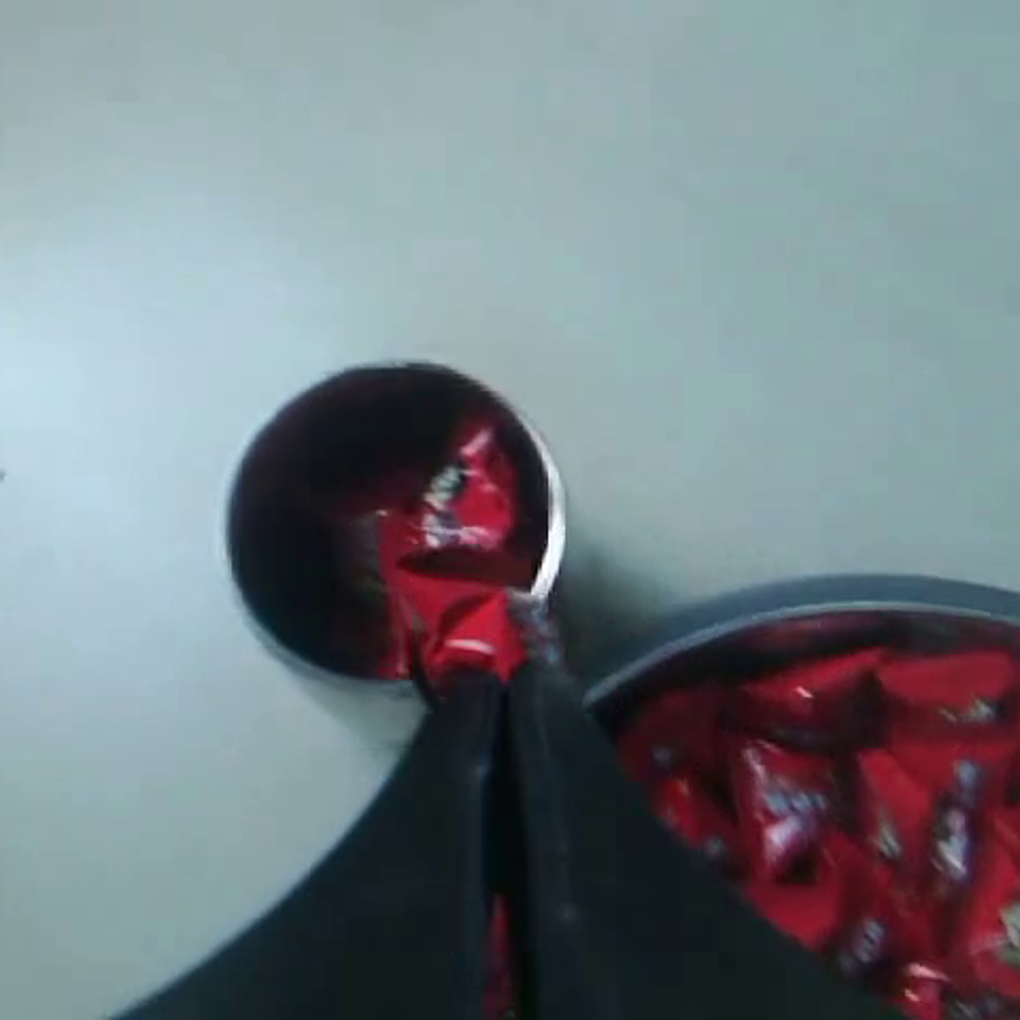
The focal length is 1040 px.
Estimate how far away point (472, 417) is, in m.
0.216
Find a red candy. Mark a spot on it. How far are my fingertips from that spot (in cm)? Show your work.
Where the fingertips would meet: at (505, 743), depth: about 12.0 cm
Red candy: at (780, 787), depth: about 23.4 cm
Forward = object depth - fingertip depth = 23.4 - 12.0 = 11.4 cm
Right of the fingertips: about 6.1 cm
Down from the fingertips: about 4.0 cm
Total distance = sqrt(forward^2 + right^2 + down^2) = sqrt(11.4^2 + 6.1^2 + 4.0^2) = 13.5 cm
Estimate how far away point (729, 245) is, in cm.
30.4
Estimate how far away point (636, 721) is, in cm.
22.4
